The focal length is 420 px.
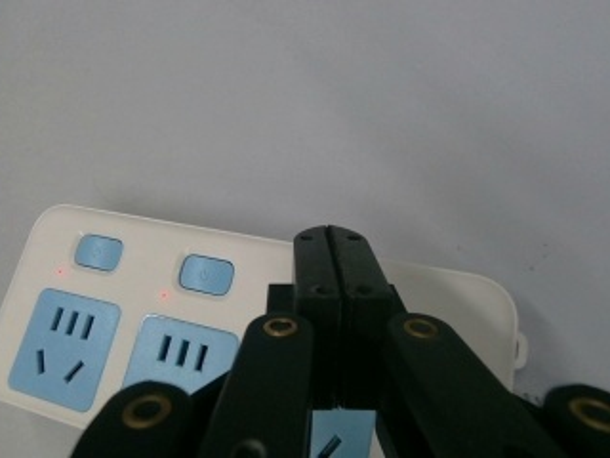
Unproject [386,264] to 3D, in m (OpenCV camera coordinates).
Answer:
(0.022, 0.010, 0.114)

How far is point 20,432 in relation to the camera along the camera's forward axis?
0.156 metres

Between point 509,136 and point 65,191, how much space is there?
189 millimetres

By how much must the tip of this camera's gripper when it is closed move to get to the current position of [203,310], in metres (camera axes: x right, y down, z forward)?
(-0.035, 0.019, 0.015)

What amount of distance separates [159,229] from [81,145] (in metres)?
0.087

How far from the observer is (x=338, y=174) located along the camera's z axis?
0.538ft

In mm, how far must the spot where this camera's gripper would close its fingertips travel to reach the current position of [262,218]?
56

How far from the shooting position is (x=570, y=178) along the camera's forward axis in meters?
0.147

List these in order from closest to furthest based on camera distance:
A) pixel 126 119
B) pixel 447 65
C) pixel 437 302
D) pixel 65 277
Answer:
pixel 437 302
pixel 65 277
pixel 447 65
pixel 126 119

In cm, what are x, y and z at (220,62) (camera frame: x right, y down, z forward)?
(-4.0, -7.8, 19.1)

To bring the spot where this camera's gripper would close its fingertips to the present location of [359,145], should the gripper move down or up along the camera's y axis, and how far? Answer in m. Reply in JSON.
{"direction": "up", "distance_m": 0.039}

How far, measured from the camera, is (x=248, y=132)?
0.177m

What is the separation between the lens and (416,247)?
0.151m

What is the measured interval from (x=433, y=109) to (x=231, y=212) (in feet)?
0.294

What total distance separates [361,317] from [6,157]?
20.8 centimetres

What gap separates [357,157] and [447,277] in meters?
0.065

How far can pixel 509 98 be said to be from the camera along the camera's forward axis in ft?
0.526

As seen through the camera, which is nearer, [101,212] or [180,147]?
[101,212]

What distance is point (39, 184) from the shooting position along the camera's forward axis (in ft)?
0.622

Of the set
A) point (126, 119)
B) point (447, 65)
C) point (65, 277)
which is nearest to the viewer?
point (65, 277)

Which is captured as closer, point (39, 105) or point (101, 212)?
point (101, 212)

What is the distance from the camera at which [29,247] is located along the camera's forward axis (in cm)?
14.7

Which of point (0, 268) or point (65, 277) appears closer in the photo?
point (65, 277)

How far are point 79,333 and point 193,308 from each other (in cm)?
4.1

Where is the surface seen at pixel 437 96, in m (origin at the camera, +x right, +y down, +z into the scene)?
(0.052, -0.052, 0.166)

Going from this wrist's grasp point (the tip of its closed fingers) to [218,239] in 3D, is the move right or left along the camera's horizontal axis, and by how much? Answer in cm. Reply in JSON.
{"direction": "left", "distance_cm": 3.1}

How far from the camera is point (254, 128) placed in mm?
177
